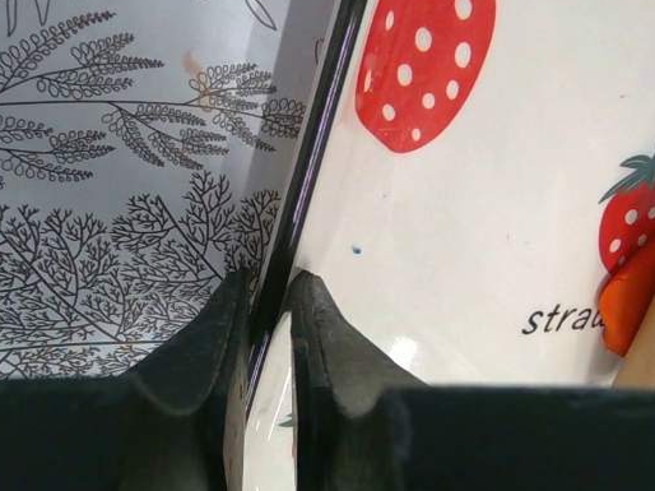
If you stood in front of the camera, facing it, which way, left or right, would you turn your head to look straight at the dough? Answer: Left.
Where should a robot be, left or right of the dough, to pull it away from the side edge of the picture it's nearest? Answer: Left.
